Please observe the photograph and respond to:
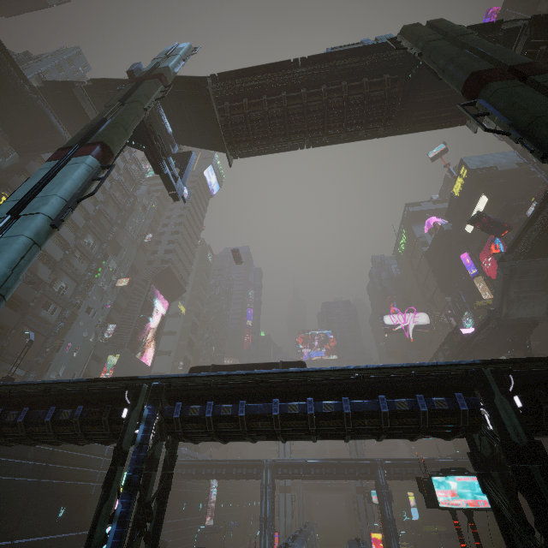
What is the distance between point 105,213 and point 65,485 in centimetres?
3862

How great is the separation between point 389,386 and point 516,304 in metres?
28.1

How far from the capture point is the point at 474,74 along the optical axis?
9.01 meters

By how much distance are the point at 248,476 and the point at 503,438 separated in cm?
3395

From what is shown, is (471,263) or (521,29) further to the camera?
(471,263)

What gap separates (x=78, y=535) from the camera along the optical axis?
2212 centimetres

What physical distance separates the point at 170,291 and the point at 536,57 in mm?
60523

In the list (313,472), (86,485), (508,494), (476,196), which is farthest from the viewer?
(476,196)

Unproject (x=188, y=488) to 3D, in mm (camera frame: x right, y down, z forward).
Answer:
(-12525, 31533, 40281)

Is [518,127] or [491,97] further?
[491,97]

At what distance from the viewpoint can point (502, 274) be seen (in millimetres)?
28875

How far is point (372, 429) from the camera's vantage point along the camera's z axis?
10.3m

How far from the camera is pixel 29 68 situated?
1369 inches

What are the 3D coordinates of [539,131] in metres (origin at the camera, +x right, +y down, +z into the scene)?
(6.52, -3.49, 6.71)

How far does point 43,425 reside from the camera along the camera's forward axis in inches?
470

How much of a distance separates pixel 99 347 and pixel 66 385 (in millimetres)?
37298

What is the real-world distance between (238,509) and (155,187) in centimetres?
7869

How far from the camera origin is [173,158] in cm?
2344

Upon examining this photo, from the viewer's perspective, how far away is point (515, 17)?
120 ft

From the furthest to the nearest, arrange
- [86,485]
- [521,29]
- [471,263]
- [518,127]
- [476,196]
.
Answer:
[471,263], [476,196], [86,485], [521,29], [518,127]

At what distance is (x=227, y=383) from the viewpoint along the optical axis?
11375 mm

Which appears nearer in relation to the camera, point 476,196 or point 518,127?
point 518,127

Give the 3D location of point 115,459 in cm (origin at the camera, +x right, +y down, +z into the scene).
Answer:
(-601, 701, 1037)
